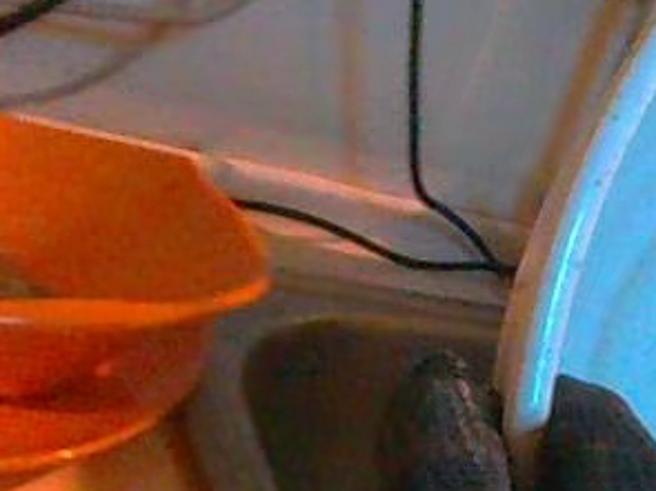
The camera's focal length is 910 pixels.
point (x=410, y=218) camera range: 561 mm
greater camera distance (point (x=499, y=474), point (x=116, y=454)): Point (x=116, y=454)
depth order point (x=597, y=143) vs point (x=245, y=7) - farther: Point (x=245, y=7)
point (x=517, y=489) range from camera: 79 mm
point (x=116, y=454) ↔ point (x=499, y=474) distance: 249 mm
